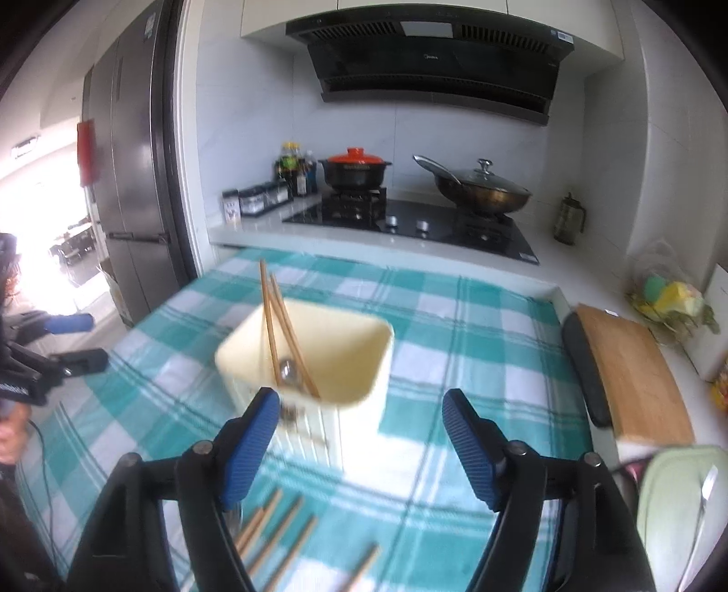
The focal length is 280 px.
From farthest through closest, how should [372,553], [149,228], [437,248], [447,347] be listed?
[149,228] → [437,248] → [447,347] → [372,553]

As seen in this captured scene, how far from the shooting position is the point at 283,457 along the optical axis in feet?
0.947

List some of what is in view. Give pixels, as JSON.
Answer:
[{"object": "holder", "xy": [288, 370]}]

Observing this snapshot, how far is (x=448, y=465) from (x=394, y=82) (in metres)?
1.131

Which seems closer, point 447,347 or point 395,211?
point 447,347

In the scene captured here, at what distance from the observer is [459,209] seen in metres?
0.786

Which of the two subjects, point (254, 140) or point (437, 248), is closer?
point (437, 248)

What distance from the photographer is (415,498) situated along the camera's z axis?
0.251m

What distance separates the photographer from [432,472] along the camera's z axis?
27.4cm

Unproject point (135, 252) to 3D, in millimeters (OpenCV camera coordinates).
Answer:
(-1042, -289, 965)

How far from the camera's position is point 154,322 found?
1.593 feet

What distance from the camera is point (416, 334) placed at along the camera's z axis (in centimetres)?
47.5

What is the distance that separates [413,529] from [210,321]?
0.487 meters

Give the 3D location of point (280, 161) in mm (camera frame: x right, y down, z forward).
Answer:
(-329, -640, 1012)

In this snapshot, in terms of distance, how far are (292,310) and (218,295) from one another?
13.48 inches

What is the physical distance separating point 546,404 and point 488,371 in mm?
111

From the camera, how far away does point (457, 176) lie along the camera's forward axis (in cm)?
66.1

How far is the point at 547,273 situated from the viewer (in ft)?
1.905
